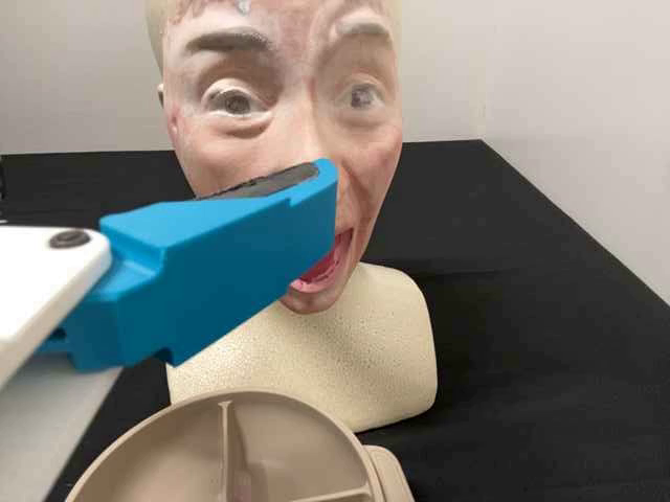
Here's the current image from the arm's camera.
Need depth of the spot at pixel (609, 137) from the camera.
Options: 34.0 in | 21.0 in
21.0 in
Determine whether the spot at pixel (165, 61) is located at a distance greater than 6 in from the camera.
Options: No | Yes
Yes
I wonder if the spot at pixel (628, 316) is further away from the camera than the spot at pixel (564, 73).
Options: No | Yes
No
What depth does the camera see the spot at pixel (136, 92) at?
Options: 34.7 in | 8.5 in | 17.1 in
34.7 in
